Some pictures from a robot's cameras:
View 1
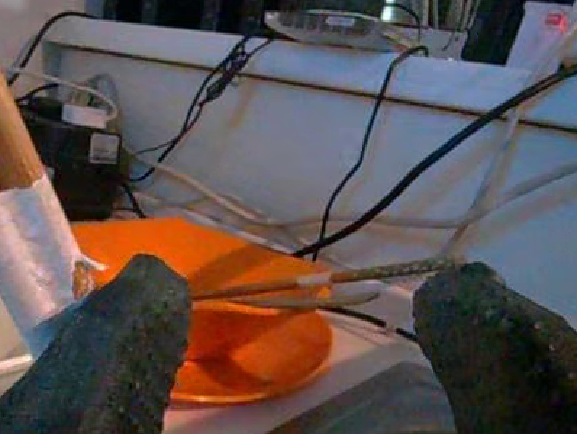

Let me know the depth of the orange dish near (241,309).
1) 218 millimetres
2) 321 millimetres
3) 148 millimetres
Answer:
2
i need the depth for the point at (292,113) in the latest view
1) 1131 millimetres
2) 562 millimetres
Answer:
2
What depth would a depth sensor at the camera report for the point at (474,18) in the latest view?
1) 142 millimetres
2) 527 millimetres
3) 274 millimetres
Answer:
2
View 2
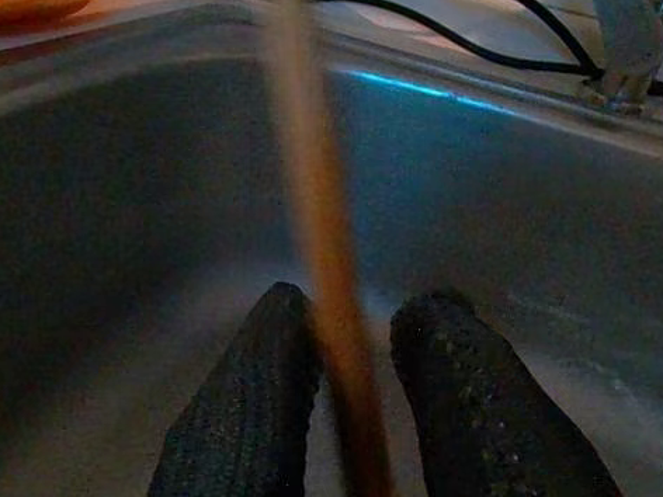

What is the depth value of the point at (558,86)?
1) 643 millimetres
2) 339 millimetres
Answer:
2
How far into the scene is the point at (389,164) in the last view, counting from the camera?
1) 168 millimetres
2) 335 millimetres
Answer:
2
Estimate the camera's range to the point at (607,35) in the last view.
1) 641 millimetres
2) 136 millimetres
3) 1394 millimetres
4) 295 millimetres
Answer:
4
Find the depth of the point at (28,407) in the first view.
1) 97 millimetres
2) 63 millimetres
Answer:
2
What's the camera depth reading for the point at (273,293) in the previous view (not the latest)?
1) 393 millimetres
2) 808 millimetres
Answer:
1
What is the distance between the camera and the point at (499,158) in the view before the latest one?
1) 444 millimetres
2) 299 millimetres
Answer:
1
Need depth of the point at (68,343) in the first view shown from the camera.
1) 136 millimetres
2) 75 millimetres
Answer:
2
